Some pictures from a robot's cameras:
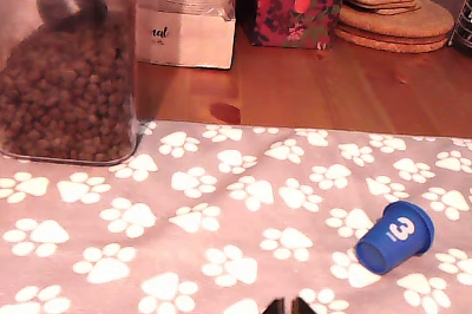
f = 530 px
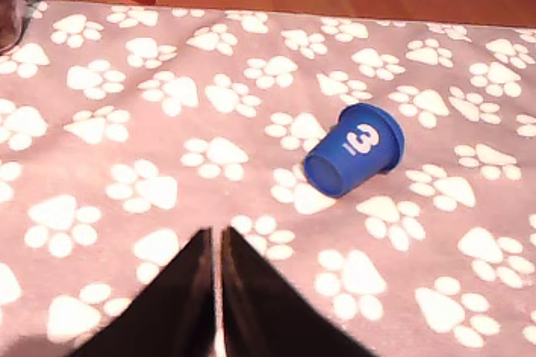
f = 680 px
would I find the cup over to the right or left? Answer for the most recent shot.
right
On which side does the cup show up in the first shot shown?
right
